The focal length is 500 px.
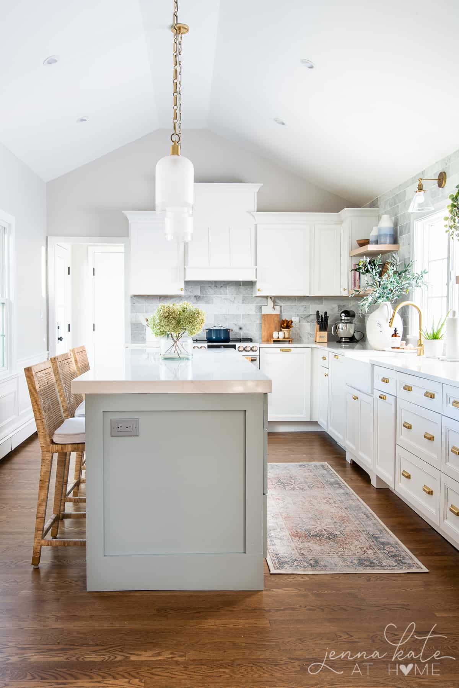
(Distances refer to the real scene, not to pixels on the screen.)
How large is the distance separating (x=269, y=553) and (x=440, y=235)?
2.90m

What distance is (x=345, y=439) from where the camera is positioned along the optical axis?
14.2 ft

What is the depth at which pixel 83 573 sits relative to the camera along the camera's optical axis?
7.91 feet

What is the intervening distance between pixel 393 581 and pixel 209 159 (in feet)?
16.2

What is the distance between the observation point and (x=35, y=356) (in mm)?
5355

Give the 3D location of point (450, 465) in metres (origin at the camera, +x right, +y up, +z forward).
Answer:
(1.12, -0.62, 2.53)

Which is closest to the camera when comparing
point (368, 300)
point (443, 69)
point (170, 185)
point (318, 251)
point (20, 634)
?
point (20, 634)

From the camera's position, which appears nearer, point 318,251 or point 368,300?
point 368,300

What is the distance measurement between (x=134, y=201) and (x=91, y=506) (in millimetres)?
4406

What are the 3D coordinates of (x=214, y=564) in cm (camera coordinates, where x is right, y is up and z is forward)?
(-7, -100, 227)

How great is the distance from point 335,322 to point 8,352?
11.8ft

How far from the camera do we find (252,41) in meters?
3.65

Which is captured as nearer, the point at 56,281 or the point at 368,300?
the point at 368,300

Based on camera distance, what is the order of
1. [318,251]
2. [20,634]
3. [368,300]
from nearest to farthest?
[20,634] < [368,300] < [318,251]

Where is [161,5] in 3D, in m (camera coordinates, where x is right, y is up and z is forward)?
(-0.47, 2.35, 3.46)

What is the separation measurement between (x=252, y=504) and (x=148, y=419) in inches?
23.8

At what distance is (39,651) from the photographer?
1836 millimetres

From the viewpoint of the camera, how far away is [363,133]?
13.7ft

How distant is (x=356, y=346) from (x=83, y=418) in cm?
332

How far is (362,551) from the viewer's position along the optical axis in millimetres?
2623

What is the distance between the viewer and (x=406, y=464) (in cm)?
308

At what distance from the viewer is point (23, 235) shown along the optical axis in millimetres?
4980

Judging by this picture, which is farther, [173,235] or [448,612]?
[173,235]
